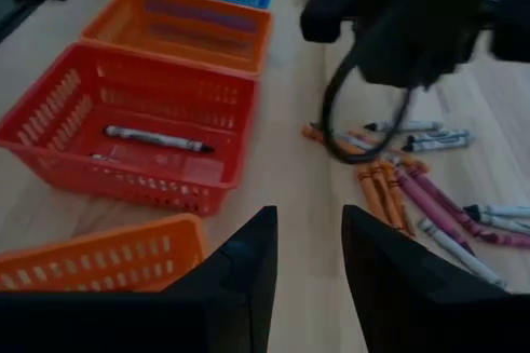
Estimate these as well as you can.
Should you shift left or right to be lined up with the orange plastic basket at (x=182, y=27)?

left

Am I, at my fingertips, closer than 17 centimeters to the pink crayon at (x=418, y=195)? Answer yes or no.

No.

Please say distance from gripper finger tip until the red basket at (x=104, y=87). (Unit: centimetres)

25.7

How far ahead of the fingertips is the orange plastic basket at (x=182, y=27), measured along the gripper's pointing direction, in centimetres?

30.4

